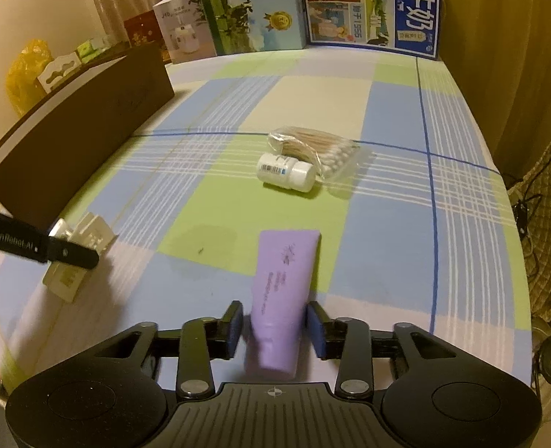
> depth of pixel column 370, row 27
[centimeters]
43.0 centimetres.
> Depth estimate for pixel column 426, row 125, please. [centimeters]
28.2 centimetres.
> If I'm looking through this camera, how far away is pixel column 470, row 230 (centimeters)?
18.7 centimetres.
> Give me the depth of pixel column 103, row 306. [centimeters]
19.3 centimetres.
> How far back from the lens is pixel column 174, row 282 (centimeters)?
19.8 centimetres.
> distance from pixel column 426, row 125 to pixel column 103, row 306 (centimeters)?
39.1 centimetres.
